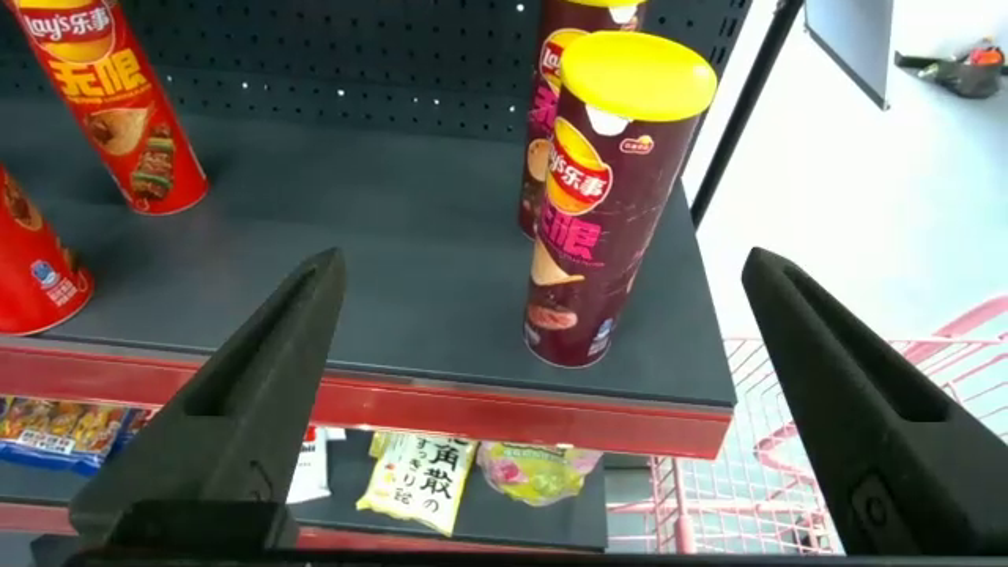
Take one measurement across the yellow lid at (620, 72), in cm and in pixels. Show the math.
Actual span ~ 6.5 cm
Opposite edges: (562, 63), (715, 89)
Span in pixels = sqrt((715 - 562)**2 + (89 - 63)**2) = 155 px
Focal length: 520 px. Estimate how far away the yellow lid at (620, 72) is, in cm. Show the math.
Depth = focal length * actual span / span in pixels = 520 * 6.5 / 155 = 21.8 cm
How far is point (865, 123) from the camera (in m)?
2.37
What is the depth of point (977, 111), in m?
2.50
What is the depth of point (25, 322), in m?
0.35
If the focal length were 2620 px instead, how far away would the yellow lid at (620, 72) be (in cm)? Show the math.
Depth = focal length * actual span / span in pixels = 2620 * 6.5 / 155 = 109.9 cm
